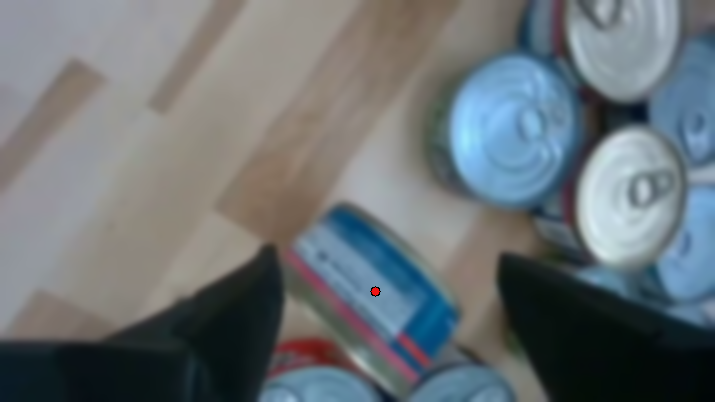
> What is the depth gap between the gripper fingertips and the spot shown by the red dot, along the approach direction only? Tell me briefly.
Roughly 1.7 centimeters ahead of the tips.
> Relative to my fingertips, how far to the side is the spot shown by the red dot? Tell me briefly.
It's 0.6 centimeters to the left.
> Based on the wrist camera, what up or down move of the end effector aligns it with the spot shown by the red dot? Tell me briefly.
2.1 centimeters down in the tool frame.
